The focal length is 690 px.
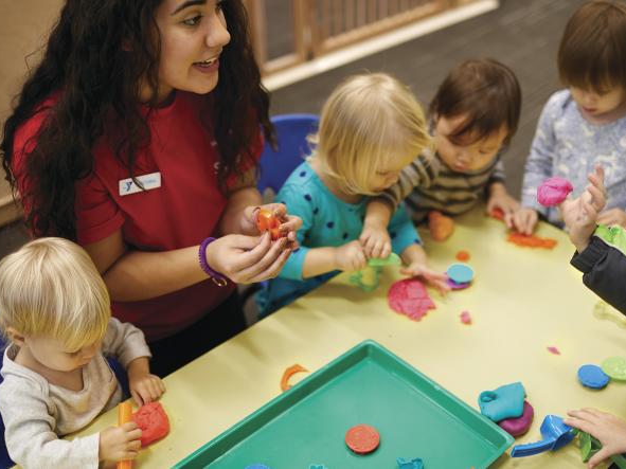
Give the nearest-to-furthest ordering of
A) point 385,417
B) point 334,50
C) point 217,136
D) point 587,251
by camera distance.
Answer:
point 587,251 → point 385,417 → point 217,136 → point 334,50

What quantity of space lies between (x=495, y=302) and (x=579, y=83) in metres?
0.62

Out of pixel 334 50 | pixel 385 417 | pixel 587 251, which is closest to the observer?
pixel 587 251

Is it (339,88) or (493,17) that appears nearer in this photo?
(339,88)

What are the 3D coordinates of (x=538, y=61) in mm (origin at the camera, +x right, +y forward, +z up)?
(1275, 3846, 976)

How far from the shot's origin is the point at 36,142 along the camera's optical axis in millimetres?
1142

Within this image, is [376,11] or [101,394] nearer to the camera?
[101,394]

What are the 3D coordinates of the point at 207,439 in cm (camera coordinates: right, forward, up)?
(-16, 108, -32)

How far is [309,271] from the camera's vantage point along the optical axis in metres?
1.39

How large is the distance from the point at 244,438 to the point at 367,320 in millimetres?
346

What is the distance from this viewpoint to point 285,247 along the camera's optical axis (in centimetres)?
123

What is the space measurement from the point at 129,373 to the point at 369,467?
0.44 meters

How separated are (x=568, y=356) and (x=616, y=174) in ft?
2.18

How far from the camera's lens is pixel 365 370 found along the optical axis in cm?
120

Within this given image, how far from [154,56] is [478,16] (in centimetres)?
371

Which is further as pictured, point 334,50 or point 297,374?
point 334,50

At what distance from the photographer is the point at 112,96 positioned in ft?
3.84

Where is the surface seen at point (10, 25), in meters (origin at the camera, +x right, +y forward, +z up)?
(-1.00, 2.36, 0.69)

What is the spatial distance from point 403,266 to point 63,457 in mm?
754

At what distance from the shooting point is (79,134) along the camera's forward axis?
1132 mm

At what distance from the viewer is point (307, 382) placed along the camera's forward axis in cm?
115

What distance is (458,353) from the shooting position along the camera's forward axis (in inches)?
48.3

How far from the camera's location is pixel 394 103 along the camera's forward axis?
137cm
